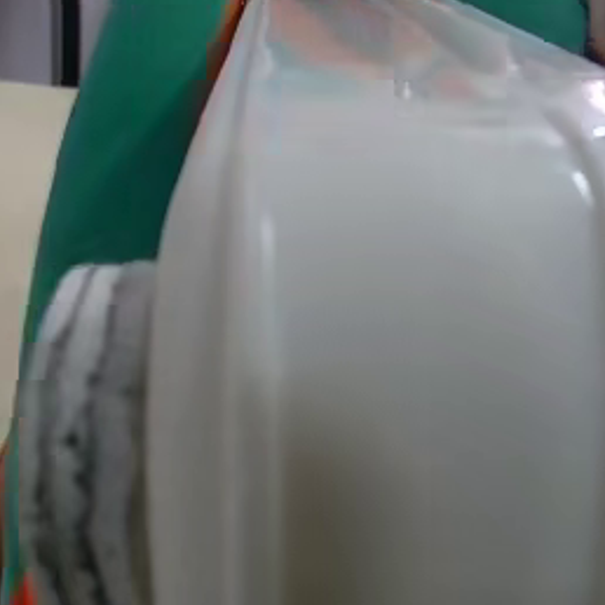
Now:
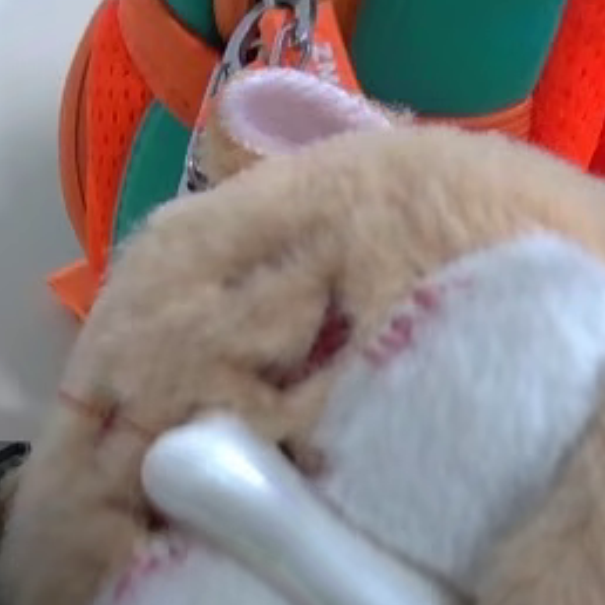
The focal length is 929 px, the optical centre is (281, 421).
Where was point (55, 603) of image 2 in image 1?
moved
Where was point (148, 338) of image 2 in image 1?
moved
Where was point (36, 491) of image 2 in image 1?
moved
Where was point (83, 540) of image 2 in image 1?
moved
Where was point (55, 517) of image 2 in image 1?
moved
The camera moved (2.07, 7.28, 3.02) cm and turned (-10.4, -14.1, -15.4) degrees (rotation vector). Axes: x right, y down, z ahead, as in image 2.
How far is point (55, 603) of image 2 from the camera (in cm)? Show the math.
Same point in image 1: it moved, so can't triangulate
Depth ≈ 7.1 cm
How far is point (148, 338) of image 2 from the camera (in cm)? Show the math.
Same point in image 1: it moved, so can't triangulate
Depth ≈ 7.2 cm
